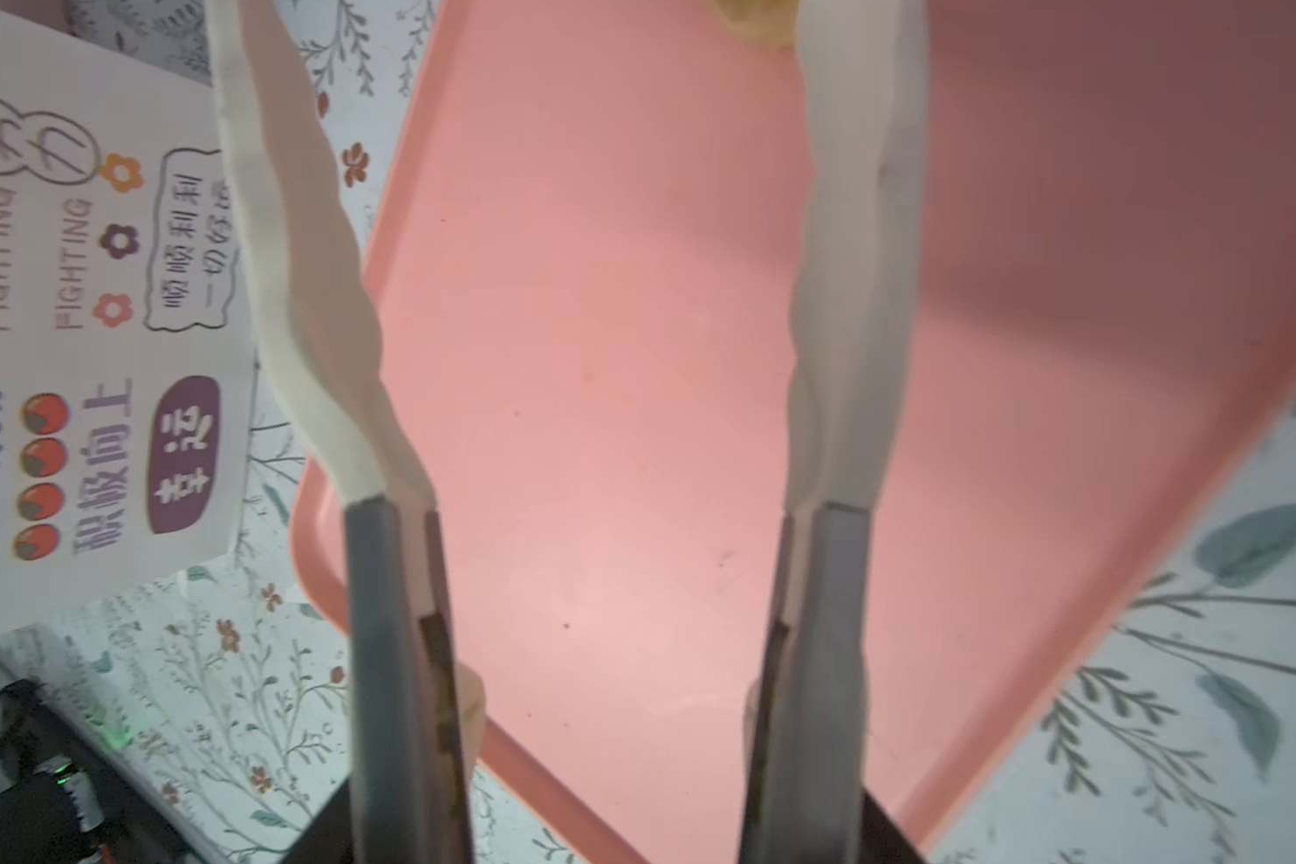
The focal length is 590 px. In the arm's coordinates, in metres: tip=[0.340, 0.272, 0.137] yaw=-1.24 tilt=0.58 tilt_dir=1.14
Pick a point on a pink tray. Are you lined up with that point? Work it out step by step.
Pink tray: pixel (1187, 172)
Where the gripper would land: (596, 742)
Gap right in the picture ≈ 0.106 m
Gap up in the picture ≈ 0.100 m
Picture right, in the arm's axes = (cos(yaw), sin(yaw)) = (cos(-1.24), sin(-1.24)) = (0.325, -0.946)
Picture up, in the arm's axes = (-sin(yaw), cos(yaw)) = (0.946, 0.325)
Move = gap right × picture right + gap up × picture up = 0.106 × (0.325, -0.946) + 0.100 × (0.946, 0.325) = (0.129, -0.068) m
Goal = tip + move = (0.340, 0.272) + (0.129, -0.068) = (0.469, 0.204) m
Length of the move = √(0.129² + (-0.068)²) = 0.146 m
Lined up (within 0.02 m)? 0.146 ≥ 0.02, so no
